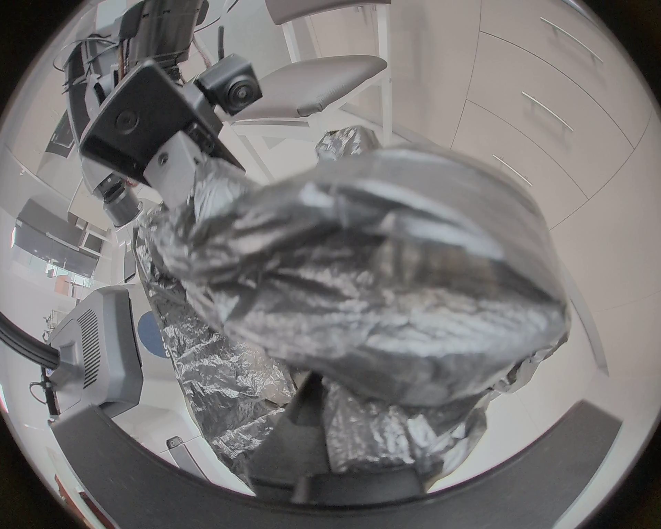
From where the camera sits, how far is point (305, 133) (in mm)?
318

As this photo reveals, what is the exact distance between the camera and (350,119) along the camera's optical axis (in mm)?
865

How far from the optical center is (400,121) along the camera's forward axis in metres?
0.612

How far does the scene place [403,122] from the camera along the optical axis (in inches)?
23.75

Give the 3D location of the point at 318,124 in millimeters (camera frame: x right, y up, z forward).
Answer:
(-25, 264, 283)

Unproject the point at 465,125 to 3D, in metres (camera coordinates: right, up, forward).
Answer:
(0.434, 0.448, 0.397)

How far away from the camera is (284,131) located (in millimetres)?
335

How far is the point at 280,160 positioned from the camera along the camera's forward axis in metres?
0.857

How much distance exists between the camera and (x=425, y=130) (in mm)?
547

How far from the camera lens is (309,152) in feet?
2.748

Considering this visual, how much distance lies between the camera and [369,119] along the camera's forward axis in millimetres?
820
